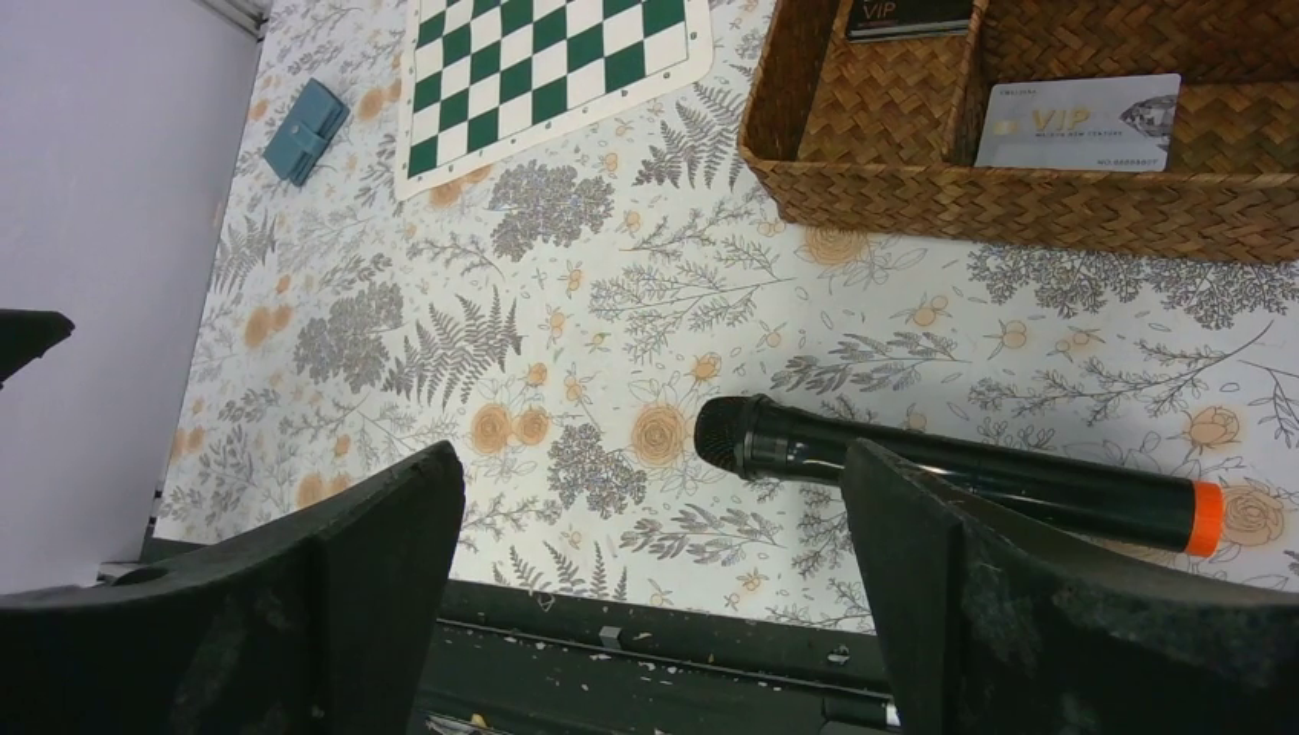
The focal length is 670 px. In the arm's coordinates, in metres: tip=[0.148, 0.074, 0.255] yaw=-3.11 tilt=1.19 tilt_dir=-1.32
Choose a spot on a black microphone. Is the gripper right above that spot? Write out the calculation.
Black microphone: pixel (760, 440)
Where the gripper would land: (878, 510)
Gap right in the picture ≈ -0.048 m
Gap up in the picture ≈ 0.037 m
Picture right, in the arm's axes = (cos(yaw), sin(yaw)) = (cos(-3.11), sin(-3.11)) = (-1.000, -0.032)
Picture up, in the arm's axes = (-sin(yaw), cos(yaw)) = (0.032, -1.000)
Move = gap right × picture right + gap up × picture up = -0.048 × (-1.000, -0.032) + 0.037 × (0.032, -1.000) = (0.049, -0.035) m
Target = tip + move = (0.148, 0.074) + (0.049, -0.035) = (0.197, 0.039) m
Length of the move = √(0.049² + (-0.035)²) = 0.060 m
Lined up (within 0.02 m)? 0.060 ≥ 0.02, so no
